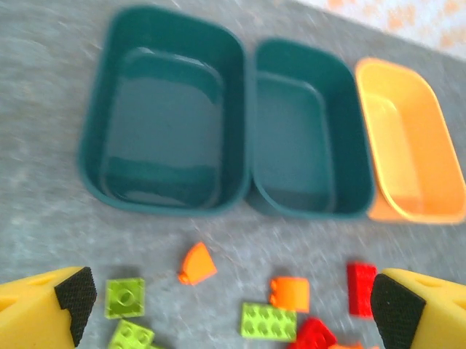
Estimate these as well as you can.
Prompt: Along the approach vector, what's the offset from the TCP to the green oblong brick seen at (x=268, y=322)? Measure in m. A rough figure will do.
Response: I'd say 0.14 m.

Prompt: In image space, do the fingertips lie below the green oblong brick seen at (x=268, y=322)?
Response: No.

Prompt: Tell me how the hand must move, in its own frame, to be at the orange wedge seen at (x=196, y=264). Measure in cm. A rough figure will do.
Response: Move 4 cm to the left, 13 cm down and 15 cm forward.

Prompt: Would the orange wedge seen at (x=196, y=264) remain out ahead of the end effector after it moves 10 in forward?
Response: no

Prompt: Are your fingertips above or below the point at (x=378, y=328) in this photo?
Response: In the photo, the fingertips are above the point at (x=378, y=328).

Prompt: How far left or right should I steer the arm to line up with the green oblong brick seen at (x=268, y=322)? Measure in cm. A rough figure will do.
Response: Estimate: 4 cm to the right.

